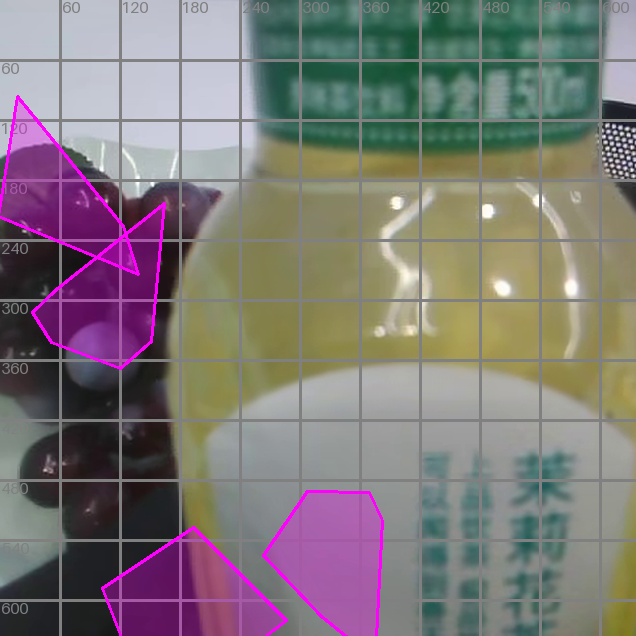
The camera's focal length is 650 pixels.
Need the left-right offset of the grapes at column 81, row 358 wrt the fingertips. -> 8.7 centimeters left
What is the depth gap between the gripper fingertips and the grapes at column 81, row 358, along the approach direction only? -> 4.9 centimeters
